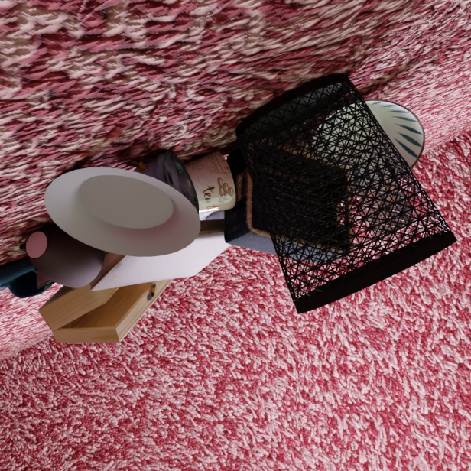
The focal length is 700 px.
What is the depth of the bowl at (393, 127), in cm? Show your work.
Endpoints: (313, 138), (424, 135)
True span ≈ 17.5 cm
Apparent span = √((424 - 313)² + (138 - 135)²) = 111 px
Distance from the camera = focal length · true span / apparent span = 700 · 17.5 / 111 = 110.4 cm
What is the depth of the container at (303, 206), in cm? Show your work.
Endpoints: (223, 227), (349, 227)
True span ≈ 18.5 cm
Apparent span = 349 - 223 = 126 px
Distance from the camera = focal length · true span / apparent span = 700 · 18.5 / 126 = 102.8 cm
